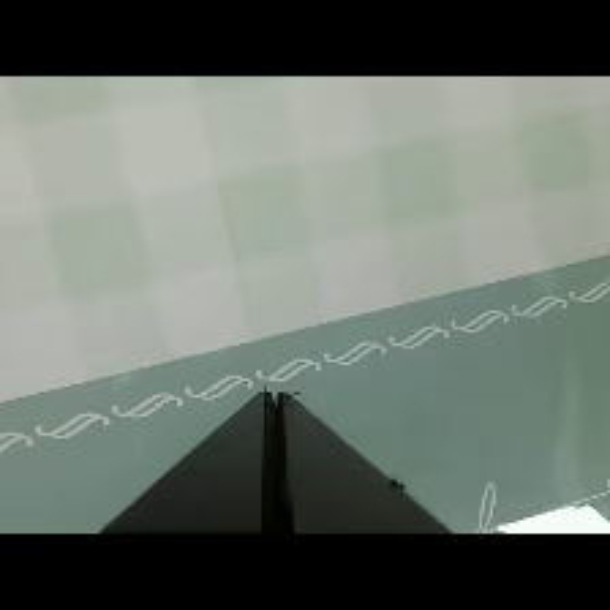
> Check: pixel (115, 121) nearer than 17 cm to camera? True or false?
False
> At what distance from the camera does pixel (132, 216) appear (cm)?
30.3 cm
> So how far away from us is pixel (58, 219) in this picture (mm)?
296 mm
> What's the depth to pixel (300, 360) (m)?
0.327 m
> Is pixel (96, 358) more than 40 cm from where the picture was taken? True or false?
False
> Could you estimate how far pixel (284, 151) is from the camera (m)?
0.316 m
